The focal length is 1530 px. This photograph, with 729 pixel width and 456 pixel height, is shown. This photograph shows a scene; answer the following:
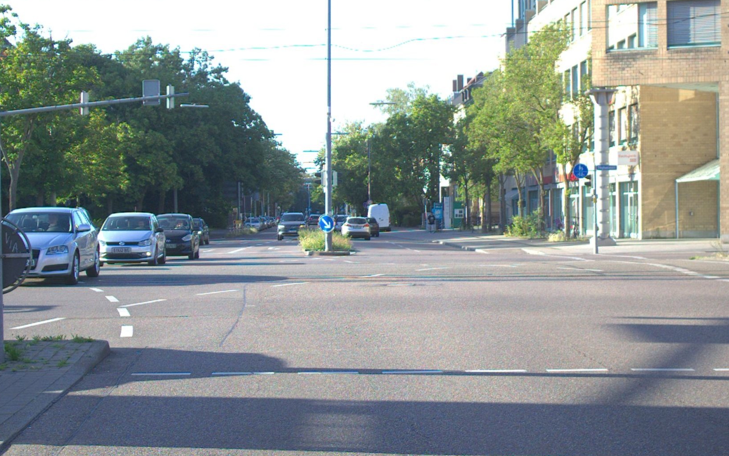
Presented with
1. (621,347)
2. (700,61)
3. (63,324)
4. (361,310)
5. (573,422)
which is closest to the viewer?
(573,422)

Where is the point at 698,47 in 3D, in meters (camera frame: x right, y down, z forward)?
(14.15, -7.61, 64.84)

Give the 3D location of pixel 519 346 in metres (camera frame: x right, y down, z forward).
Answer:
(1.51, 1.14, 14.85)

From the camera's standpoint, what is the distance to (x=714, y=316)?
60.7 feet

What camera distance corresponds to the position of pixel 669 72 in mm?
65241

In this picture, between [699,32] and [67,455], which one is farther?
[699,32]

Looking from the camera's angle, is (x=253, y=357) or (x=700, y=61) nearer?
(x=253, y=357)

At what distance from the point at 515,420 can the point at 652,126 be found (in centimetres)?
6727

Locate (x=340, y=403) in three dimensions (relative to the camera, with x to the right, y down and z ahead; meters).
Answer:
(-0.18, 1.28, 11.21)

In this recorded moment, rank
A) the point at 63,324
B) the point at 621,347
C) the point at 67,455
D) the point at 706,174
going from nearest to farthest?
the point at 67,455, the point at 621,347, the point at 63,324, the point at 706,174

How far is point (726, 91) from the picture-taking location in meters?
75.9

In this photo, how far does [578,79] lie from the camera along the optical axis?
261ft

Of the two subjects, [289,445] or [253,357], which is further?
[253,357]

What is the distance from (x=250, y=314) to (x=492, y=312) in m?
3.07

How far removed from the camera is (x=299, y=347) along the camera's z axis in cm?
1505

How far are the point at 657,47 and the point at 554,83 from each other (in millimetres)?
12161

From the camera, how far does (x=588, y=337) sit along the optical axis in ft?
51.8

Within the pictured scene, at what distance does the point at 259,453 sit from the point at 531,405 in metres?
2.64

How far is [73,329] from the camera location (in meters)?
17.5

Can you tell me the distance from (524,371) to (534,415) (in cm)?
240

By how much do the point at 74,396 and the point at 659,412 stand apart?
4.32 metres

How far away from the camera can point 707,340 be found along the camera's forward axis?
51.2 ft

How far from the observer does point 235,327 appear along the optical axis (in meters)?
17.4
